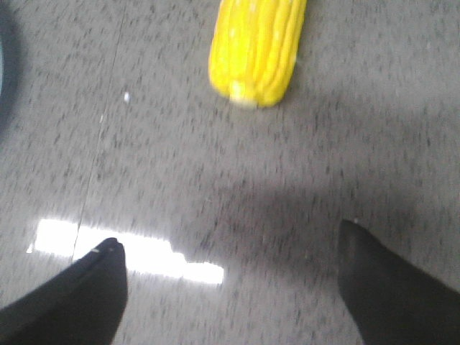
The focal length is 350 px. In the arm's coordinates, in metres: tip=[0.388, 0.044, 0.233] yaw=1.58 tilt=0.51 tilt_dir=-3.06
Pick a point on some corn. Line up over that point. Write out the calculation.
Corn: pixel (254, 44)
Spot straight below the gripper: (243, 239)
Error right in the image ≈ 0.010 m
Error up in the image ≈ 0.110 m
Image right, in the arm's axes = (cos(yaw), sin(yaw)) = (cos(1.58), sin(1.58)) = (-0.009, 1.000)
Image up, in the arm's axes = (-sin(yaw), cos(yaw)) = (-1.000, -0.009)
Move = error right · image right + error up · image up = 0.010 · (-0.009, 1.000) + 0.110 · (-1.000, -0.009) = (-0.110, 0.009) m
Goal = tip + move = (0.388, 0.044) + (-0.110, 0.009) = (0.278, 0.053) m
Distance to move = √((-0.110)² + 0.009²) = 0.110 m
Lined up before moving (within 0.02 m)? 0.110 ≥ 0.02, so no
